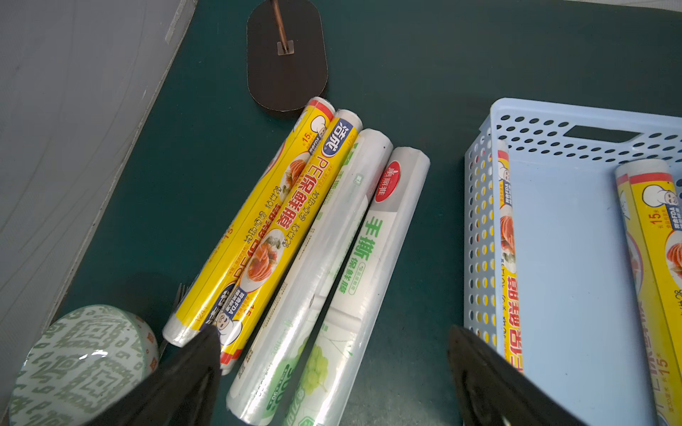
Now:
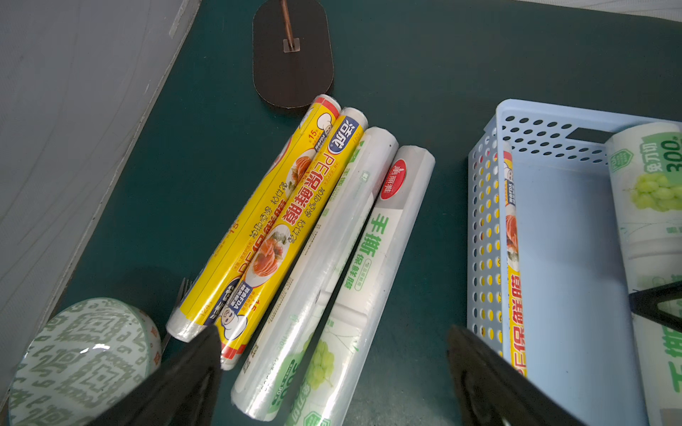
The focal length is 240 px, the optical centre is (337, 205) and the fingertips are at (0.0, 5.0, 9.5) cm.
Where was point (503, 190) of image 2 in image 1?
[498, 190]
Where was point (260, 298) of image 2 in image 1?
[255, 303]
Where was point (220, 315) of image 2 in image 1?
[215, 321]
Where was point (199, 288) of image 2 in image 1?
[194, 294]
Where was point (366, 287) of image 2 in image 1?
[360, 291]
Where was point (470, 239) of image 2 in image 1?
[467, 240]
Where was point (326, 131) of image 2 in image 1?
[320, 134]
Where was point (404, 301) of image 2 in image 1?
[400, 304]
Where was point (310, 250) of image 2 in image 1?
[304, 254]
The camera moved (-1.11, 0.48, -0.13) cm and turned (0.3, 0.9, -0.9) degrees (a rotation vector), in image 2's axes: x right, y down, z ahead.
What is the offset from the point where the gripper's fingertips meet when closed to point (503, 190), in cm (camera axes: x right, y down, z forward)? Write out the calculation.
Match in image 1: (498, 190)
Lens distortion: small, but non-square pixels can throw off triangulation
Estimated depth ≈ 22.6 cm
Right of the camera ≈ 15.8 cm
Down from the camera ≈ -1.4 cm
Offset = (right, down, depth) - fingertips = (15.8, -1.4, 22.6) - (0.0, 5.0, 9.5) = (15.8, -6.4, 13.1) cm
Is that point where the fingertips would close? no
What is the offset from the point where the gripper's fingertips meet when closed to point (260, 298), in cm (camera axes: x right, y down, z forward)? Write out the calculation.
Match in image 1: (255, 303)
Lens distortion: small
With the camera's turn undone = (255, 303) rotated by (-0.3, -0.9, 0.9) degrees = (249, 304)
Shift in x = 249 - 260 = -11 px
Pixels from centre = 249 - 337 = -88 px
Depth = (focal length · move right - pixels from centre · move ahead) / shift = (240 · (-1.11) - (-88) · (-0.13)) / (-11) = (-266.4 - 11.44) / (-11) = -277.84 / (-11) = 25.3 cm
Right of the camera ≈ -8.0 cm
Down from the camera ≈ 9.1 cm
Offset = (right, down, depth) - fingertips = (-8.0, 9.1, 25.3) - (0.0, 5.0, 9.5) = (-8.0, 4.1, 15.8) cm
Is that point where the fingertips would close? no
